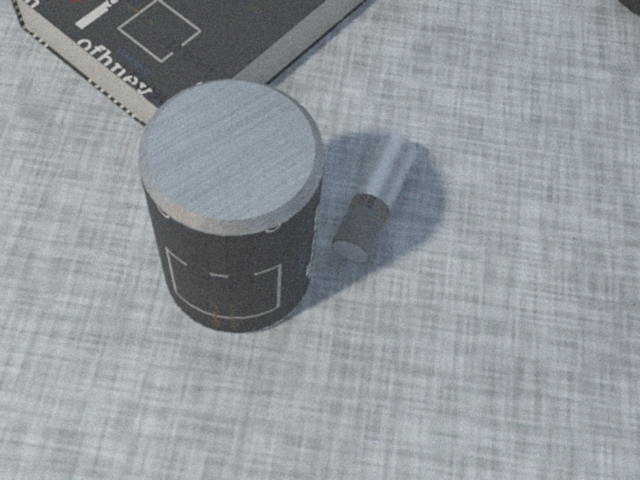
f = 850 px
Q1. The battery near column 374, row 199 or the can near column 233, row 201, which one's closer? Answer in a sentence.
A1. Measured from the camera, the closer of the can near column 233, row 201 and the battery near column 374, row 199 is the can.

Q2. i need the depth for the point at column 236, row 7
Answer in a sentence.
A2. The point at column 236, row 7 has a depth from the camera of 471 mm.

Q3. 200 mm — is the point at column 382, row 167 closer than that to the camera?
A3. nope

Q4. How far from the camera would you say the point at column 201, row 251 is? Answer in a sentence.
A4. The image puts the point at column 201, row 251 at a depth of 339 mm.

Q5. depth from camera for the point at column 618, row 170
Answer in a sentence.
A5. Judging by eye, the point at column 618, row 170 is 475 mm from the camera.

Q6. how far the battery near column 374, row 199 from the can near column 233, row 201
Answer in a sentence.
A6. The estimated distance from the can near column 233, row 201 to the battery near column 374, row 199 is 124 mm.

Q7. The point at column 50, row 222 vs the point at column 149, row 166: is the first one farther from the camera?
A7. yep

